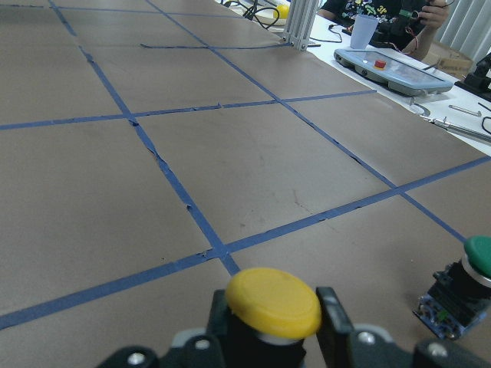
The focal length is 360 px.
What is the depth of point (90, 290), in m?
0.245
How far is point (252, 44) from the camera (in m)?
0.800
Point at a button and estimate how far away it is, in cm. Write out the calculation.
Pixel: (271, 300)
Edge pixels: (225, 290), (320, 314)
Span in the image = √((320 − 225)² + (314 − 290)²) = 98 px
Physical span ≈ 3.7 cm
Distance = focal length × physical span / span in the image = 360 × 3.7 / 98 = 13.6 cm
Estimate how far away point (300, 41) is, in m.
0.818
